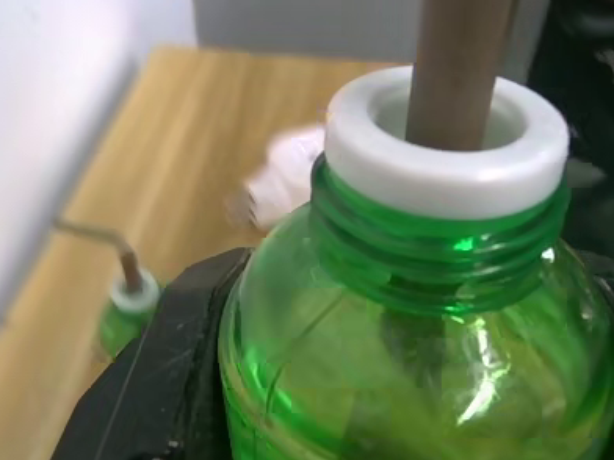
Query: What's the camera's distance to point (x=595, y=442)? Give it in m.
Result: Approx. 0.065 metres
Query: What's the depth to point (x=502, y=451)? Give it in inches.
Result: Approx. 2.4 inches
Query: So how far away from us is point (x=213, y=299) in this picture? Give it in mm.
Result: Approx. 75 millimetres
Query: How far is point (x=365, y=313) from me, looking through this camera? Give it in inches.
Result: Approx. 2.4 inches
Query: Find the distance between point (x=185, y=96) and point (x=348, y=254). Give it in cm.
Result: Approx. 46.1 centimetres
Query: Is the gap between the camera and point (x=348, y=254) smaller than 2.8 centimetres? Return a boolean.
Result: False
